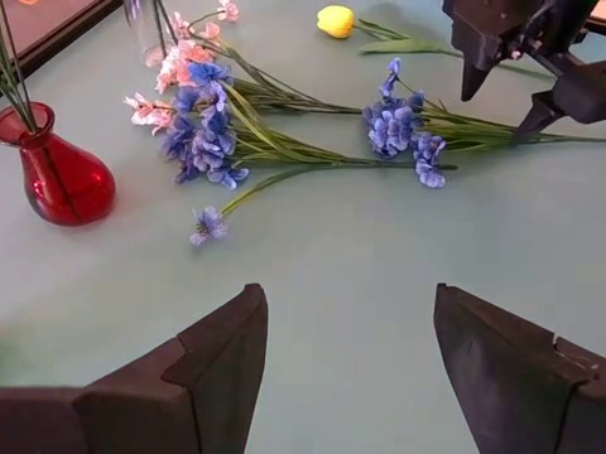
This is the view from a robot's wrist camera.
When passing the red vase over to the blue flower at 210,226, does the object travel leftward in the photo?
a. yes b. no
b
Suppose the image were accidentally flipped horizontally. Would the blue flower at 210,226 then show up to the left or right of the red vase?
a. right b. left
b
